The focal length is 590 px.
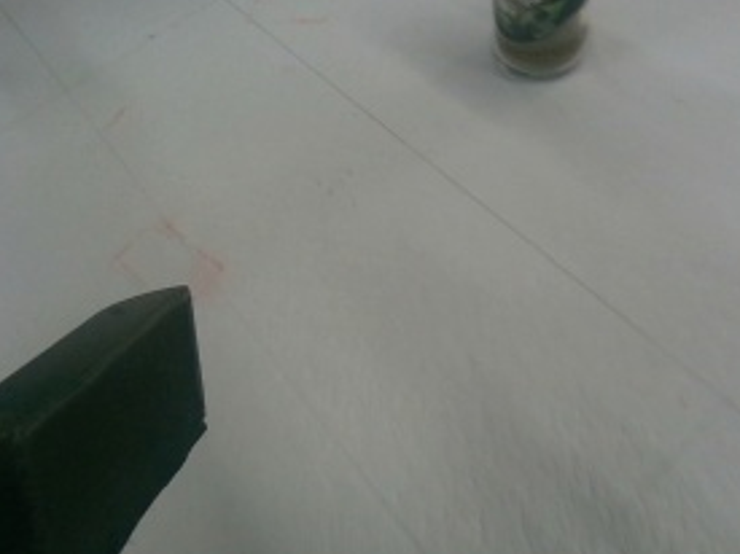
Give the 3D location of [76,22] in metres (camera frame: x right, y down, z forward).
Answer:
(-0.156, -0.136, 0.329)

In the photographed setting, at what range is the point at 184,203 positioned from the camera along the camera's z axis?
0.809 ft

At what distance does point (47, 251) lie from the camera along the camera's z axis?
0.250 meters

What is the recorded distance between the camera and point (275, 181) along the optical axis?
0.790 ft

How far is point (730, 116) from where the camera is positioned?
8.06 inches

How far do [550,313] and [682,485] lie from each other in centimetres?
6.2

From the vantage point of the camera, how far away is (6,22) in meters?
0.342

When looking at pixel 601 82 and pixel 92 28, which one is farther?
pixel 92 28

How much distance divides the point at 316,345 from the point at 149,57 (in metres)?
0.188

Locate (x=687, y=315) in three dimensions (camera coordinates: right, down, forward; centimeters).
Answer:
(9.9, 1.2, 17.3)

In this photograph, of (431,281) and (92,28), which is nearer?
(431,281)

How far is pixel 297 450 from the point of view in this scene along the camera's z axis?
18.4 centimetres

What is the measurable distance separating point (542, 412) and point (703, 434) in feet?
0.149

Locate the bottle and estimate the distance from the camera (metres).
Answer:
(542, 12), 0.206 metres

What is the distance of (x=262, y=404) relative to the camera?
0.639 feet

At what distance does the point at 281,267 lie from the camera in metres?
0.219

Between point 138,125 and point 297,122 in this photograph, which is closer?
point 297,122

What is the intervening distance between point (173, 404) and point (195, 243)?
0.523 feet
